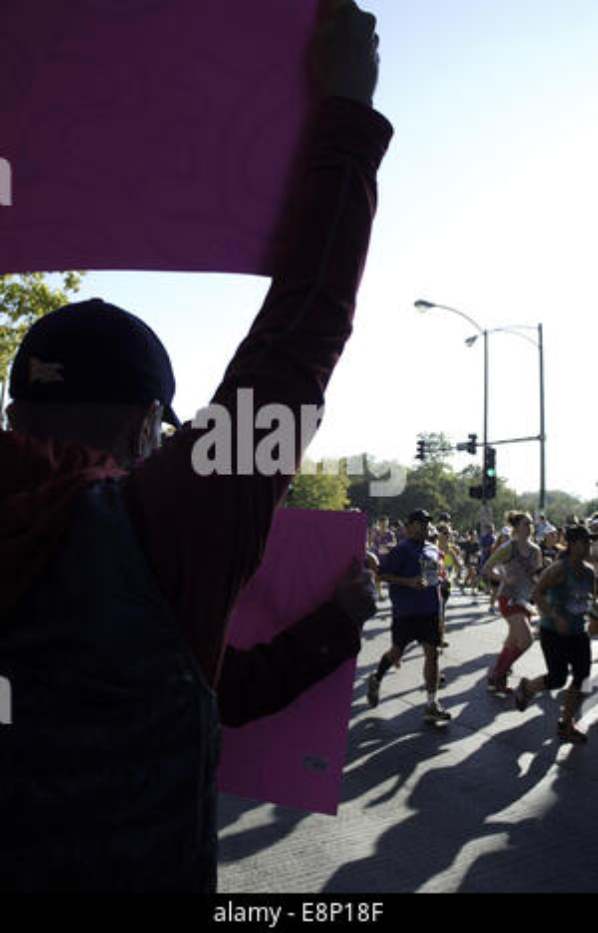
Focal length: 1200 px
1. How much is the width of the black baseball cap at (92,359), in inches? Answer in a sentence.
The breadth of the black baseball cap at (92,359) is about 6 inches.
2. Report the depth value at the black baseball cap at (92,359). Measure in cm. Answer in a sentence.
In camera coordinates, the black baseball cap at (92,359) has a depth of 181 centimeters.
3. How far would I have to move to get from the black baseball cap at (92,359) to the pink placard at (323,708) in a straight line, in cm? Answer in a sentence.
A straight line from the black baseball cap at (92,359) to the pink placard at (323,708) would be 76 centimeters long.
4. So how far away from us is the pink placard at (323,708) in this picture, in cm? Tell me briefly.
The depth of the pink placard at (323,708) is 212 centimeters.
